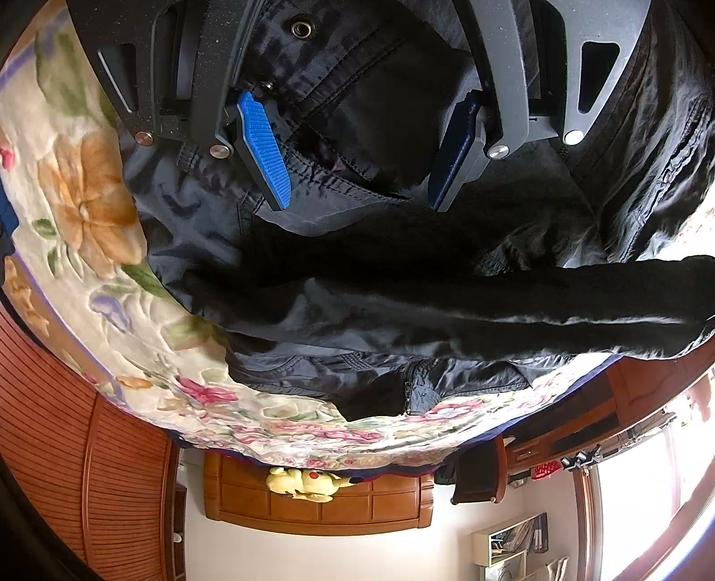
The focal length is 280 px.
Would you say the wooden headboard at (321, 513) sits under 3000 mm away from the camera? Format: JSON {"result": true}
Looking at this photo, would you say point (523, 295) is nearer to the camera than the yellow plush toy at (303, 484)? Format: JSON {"result": true}
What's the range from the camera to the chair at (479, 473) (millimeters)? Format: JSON {"result_mm": 986}
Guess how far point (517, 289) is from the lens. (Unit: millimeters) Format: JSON {"result_mm": 146}
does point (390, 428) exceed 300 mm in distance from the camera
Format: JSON {"result": true}
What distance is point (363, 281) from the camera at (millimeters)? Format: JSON {"result_mm": 162}
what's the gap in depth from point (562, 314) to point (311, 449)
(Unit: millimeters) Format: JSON {"result_mm": 827}
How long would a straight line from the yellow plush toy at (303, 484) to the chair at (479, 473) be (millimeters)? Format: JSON {"result_mm": 877}
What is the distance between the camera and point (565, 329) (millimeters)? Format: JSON {"result_mm": 152}
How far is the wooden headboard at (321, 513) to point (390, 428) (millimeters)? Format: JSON {"result_mm": 1209}
